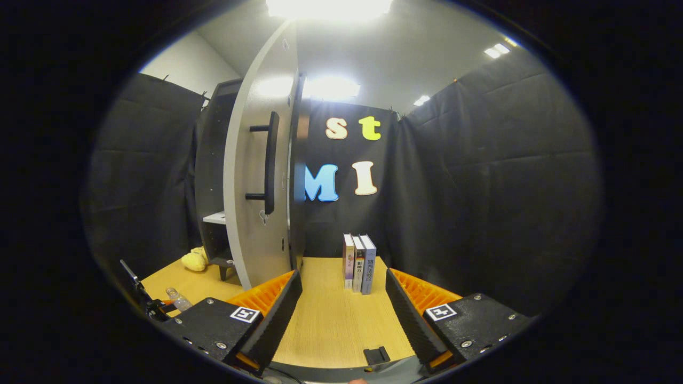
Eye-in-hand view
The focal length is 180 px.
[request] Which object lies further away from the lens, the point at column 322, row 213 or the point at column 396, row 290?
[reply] The point at column 322, row 213
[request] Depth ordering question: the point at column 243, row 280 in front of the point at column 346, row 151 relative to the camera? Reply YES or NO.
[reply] YES
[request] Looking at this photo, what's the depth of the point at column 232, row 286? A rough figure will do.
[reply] 50 centimetres
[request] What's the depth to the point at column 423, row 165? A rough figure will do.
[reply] 102 centimetres
